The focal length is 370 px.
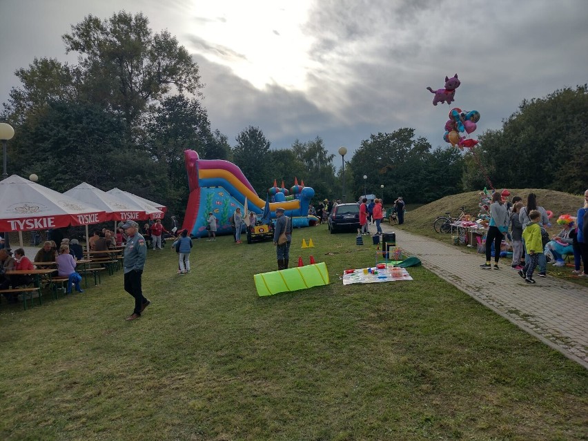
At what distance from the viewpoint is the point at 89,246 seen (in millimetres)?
14625

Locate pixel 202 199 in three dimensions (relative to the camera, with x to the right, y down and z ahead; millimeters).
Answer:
(-5386, -1260, 21609)

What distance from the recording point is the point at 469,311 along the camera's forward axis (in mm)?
5957

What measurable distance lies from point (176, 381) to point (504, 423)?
11.3ft

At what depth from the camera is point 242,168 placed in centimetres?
4681

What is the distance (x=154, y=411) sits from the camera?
3.77m

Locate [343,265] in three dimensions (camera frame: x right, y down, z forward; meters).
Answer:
(1.40, 1.27, 10.41)

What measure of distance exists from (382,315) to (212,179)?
1771 centimetres

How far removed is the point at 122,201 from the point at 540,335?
15.3m

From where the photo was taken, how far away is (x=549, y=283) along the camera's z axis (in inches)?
300

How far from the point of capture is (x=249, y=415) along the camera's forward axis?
3576mm

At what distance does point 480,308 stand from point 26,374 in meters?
6.79

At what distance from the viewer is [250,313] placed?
6746 millimetres

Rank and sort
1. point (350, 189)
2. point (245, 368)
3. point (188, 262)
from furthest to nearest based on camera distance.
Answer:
point (350, 189)
point (188, 262)
point (245, 368)

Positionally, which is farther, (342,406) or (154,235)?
(154,235)

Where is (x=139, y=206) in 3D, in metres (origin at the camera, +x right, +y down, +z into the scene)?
(-6.88, -0.65, 16.36)

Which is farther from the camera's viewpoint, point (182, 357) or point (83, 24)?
point (83, 24)

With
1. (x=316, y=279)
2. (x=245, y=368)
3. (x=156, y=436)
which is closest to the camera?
(x=156, y=436)

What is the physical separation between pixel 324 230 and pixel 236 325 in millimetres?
16633

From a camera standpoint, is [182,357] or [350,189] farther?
[350,189]

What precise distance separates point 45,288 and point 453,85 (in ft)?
50.0

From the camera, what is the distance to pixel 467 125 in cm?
1390

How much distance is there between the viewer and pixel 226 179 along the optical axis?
22531mm
